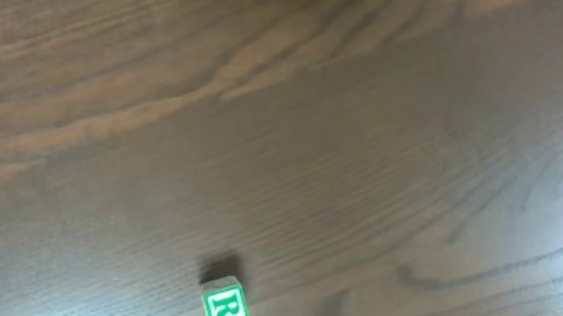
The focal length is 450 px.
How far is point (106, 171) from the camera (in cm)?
34.1
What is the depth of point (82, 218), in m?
0.340
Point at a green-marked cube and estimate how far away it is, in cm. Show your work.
Location: (225, 298)
Edges: (206, 308), (244, 299)
Apparent size = √((244 − 206)² + (308 − 299)²) = 39 px
True size ≈ 2.8 cm
Distance = focal length × true size / apparent size = 450 × 2.8 / 39 = 32.3 cm
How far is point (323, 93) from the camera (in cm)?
36.7
